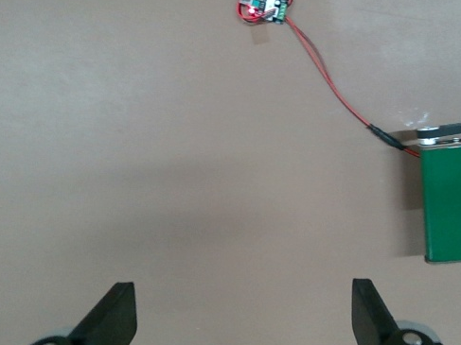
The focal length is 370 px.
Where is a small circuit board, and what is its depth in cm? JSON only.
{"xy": [264, 2], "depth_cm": 49.7}
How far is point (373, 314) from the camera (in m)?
0.120
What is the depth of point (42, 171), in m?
0.566
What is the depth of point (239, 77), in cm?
52.3
